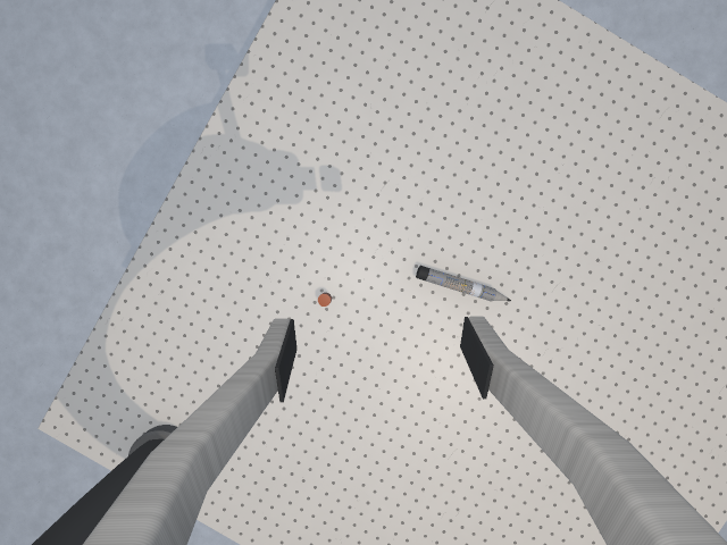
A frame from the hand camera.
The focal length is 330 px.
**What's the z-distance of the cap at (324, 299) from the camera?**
450 mm.

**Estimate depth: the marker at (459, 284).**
447 mm.

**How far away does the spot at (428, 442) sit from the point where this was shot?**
476 mm.

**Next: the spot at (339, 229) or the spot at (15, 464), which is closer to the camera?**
The spot at (339, 229).

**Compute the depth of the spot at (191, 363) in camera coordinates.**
474 mm.

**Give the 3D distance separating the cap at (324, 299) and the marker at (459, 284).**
183 mm.

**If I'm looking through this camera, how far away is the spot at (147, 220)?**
1283 mm.

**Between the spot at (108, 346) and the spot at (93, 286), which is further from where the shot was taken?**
The spot at (93, 286).

